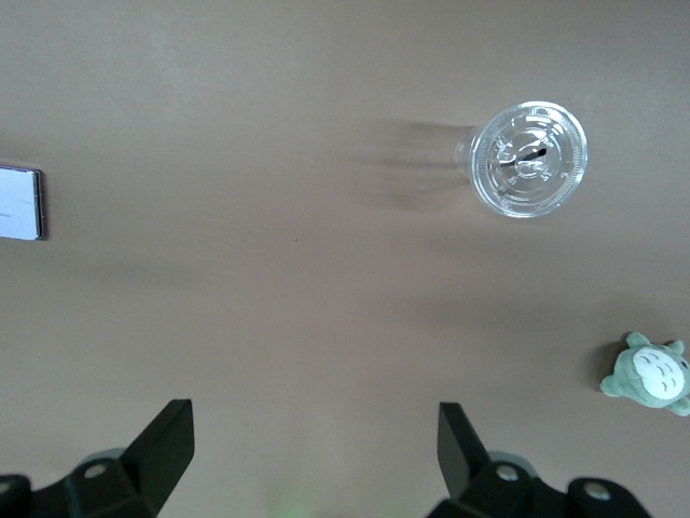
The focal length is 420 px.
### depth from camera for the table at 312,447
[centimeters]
61.2

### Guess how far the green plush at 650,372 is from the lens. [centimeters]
50.6

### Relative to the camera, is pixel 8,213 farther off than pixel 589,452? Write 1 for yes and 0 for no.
0

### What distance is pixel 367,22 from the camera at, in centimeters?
44.9

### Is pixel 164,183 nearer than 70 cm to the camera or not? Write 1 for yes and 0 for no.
1

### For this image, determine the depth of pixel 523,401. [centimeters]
58.8

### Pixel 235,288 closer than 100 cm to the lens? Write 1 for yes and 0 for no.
1

